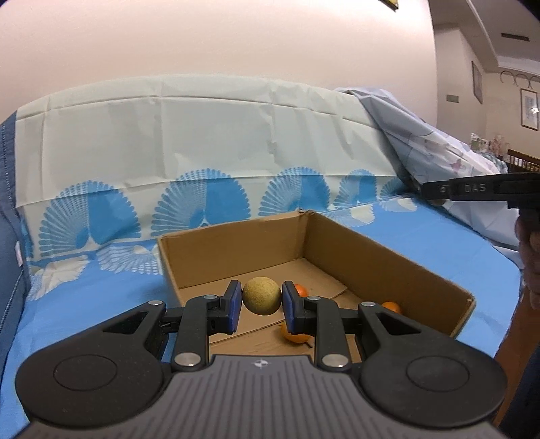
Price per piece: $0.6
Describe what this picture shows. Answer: A black gripper holds a round yellowish-brown item in front of an open cardboard box with orange round items in it, set on a seat covered in blue and white fabric.
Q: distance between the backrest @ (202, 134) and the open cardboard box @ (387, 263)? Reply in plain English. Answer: ~518 mm
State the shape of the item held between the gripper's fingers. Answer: It is round like a ball.
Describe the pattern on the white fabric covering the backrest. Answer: It has a row of blue fan-like shapes with radiating lines.
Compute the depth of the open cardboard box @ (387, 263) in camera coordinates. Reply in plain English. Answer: I'd say 334 mm.
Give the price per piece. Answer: $0.6 per piece
